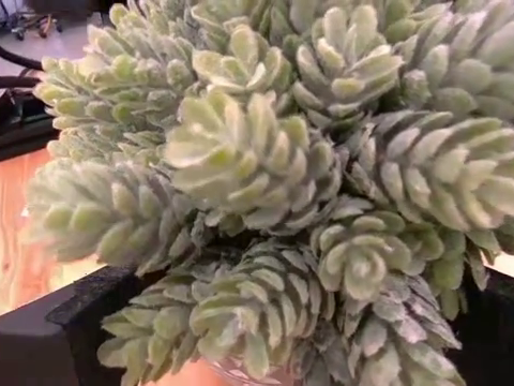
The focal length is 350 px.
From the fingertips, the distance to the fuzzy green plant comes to 55 mm.
